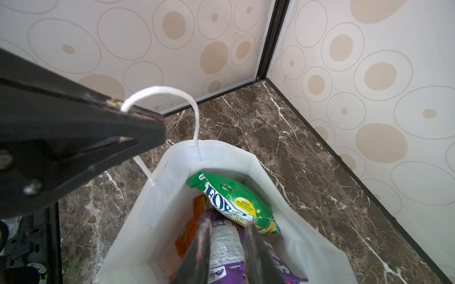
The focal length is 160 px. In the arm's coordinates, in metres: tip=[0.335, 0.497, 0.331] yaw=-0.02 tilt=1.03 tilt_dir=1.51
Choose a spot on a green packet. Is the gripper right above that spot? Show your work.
Green packet: pixel (234, 200)
Where the gripper would land: (218, 241)
Gap right in the picture ≈ 0.018 m
Gap up in the picture ≈ 0.039 m
Picture right, in the arm's axes = (cos(yaw), sin(yaw)) = (cos(-0.02), sin(-0.02)) = (1.000, -0.020)
Picture up, in the arm's axes = (-sin(yaw), cos(yaw)) = (0.020, 1.000)
Move = gap right × picture right + gap up × picture up = 0.018 × (1.000, -0.020) + 0.039 × (0.020, 1.000) = (0.019, 0.039) m
Goal = tip + move = (0.335, 0.497) + (0.019, 0.039) = (0.354, 0.536) m
Length of the move = √(0.019² + 0.039²) = 0.043 m
Lined up (within 0.02 m)? 0.043 ≥ 0.02, so no
